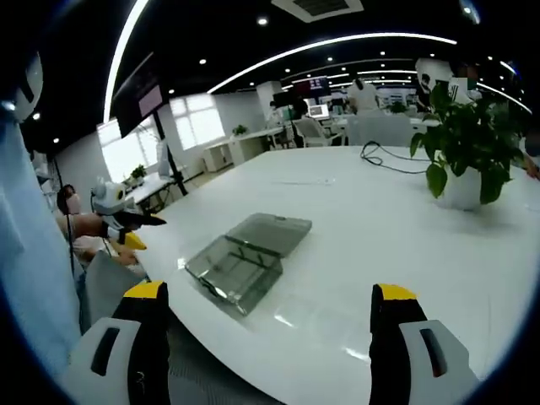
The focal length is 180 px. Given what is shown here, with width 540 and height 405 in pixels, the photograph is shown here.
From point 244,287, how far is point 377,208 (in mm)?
358

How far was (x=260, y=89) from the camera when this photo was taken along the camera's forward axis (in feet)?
16.631

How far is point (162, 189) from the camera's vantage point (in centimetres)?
84.7

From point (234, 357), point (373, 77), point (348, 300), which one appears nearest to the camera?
point (234, 357)

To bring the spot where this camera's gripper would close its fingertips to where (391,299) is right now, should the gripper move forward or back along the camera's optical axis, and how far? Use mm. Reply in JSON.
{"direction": "back", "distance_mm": 58}

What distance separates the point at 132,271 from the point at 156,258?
0.114 metres

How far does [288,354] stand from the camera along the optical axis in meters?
0.171

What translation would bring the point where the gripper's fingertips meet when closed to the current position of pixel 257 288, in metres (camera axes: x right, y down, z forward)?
(-0.023, 0.060, 0.122)

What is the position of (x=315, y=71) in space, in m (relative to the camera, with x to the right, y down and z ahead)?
(1.433, -4.286, 4.339)

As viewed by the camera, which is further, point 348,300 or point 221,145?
point 221,145

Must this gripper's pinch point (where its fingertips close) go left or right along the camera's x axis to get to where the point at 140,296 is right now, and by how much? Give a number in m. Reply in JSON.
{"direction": "left", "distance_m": 0.079}

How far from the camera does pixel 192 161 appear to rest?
15.409ft

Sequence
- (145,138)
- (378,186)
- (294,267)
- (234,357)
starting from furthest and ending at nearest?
1. (145,138)
2. (378,186)
3. (294,267)
4. (234,357)

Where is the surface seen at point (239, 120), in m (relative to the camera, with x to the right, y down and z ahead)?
(-1.088, -2.982, 5.604)

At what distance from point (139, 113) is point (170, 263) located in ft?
3.016

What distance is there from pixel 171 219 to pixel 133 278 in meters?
0.391

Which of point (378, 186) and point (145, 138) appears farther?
point (145, 138)

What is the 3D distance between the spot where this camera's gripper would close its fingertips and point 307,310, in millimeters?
145

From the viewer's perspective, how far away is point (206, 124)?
4.814 m

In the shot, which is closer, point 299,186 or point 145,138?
point 299,186

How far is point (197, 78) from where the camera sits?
3.614m

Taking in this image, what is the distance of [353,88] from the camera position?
1.654m

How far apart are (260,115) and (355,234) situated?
658.4cm

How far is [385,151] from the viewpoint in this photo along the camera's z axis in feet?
2.552

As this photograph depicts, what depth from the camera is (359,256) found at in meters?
0.289

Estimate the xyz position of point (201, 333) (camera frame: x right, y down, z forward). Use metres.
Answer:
(-0.111, 0.204, 0.217)

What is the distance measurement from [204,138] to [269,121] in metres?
2.083
